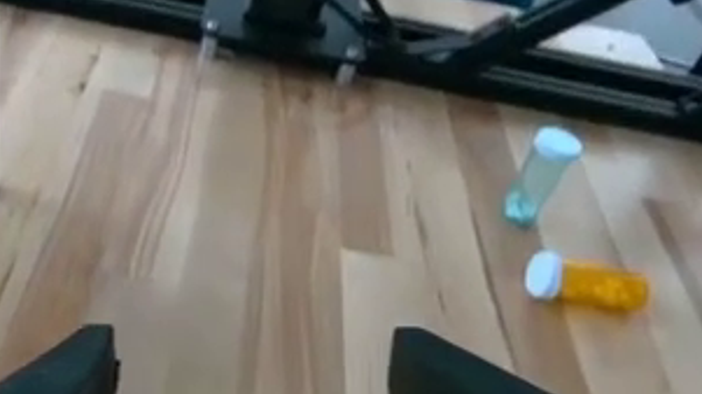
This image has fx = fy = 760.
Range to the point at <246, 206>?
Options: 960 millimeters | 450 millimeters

450 millimeters

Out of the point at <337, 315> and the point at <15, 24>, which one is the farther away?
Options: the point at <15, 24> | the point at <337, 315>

the point at <15, 24>

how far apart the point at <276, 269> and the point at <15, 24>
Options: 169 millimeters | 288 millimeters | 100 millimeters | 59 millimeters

288 millimeters

